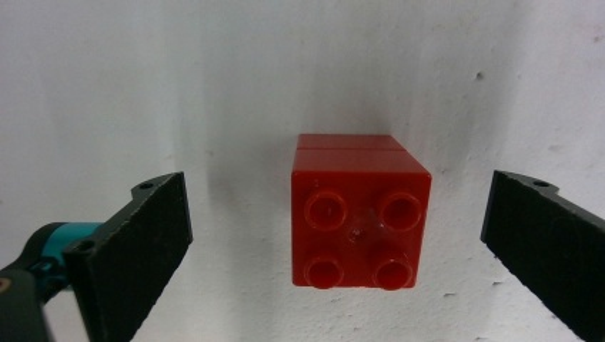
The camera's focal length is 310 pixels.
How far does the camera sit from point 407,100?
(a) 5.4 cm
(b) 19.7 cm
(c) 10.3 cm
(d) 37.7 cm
(c)
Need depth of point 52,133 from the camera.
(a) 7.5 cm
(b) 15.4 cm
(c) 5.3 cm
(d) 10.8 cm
(d)
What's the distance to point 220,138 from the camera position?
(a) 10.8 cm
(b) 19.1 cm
(a)
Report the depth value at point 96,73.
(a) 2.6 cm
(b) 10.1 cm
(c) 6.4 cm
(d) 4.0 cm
(b)
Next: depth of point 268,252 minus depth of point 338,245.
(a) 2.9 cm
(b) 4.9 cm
(b)
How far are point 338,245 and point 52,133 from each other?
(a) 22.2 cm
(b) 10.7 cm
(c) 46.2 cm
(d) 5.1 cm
(b)
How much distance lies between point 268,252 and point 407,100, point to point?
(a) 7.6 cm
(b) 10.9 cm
(a)
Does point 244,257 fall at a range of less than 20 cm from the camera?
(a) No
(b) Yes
(b)
